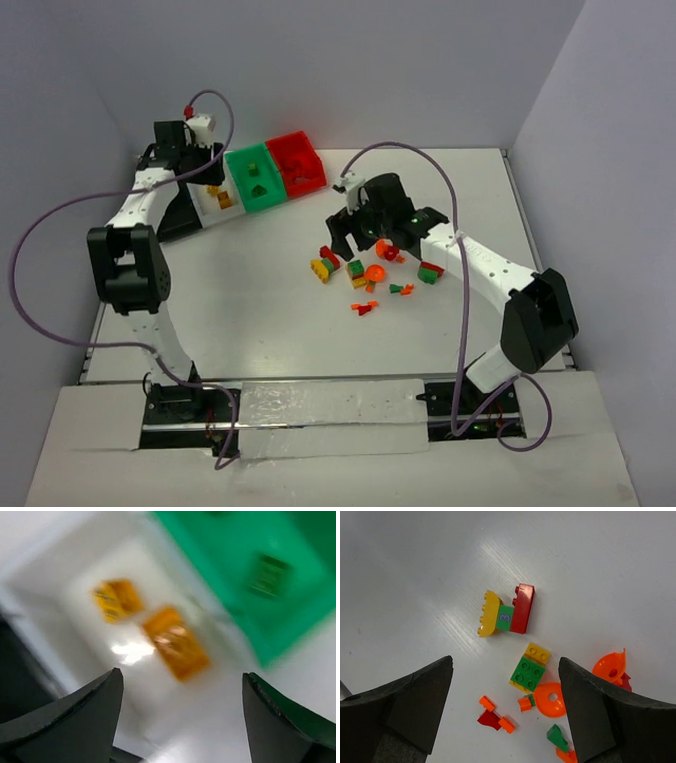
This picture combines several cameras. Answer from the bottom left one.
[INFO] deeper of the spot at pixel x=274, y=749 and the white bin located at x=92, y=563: the white bin located at x=92, y=563
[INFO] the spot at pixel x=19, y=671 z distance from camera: 0.265 meters
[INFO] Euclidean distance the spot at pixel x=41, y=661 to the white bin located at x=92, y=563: 0.116 meters
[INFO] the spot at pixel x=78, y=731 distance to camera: 0.097 meters
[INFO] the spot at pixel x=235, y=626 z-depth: 0.209 meters
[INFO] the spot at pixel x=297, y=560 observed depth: 0.278 meters
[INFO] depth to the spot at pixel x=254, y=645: 0.226 meters
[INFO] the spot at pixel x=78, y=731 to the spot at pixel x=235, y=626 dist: 0.138 meters
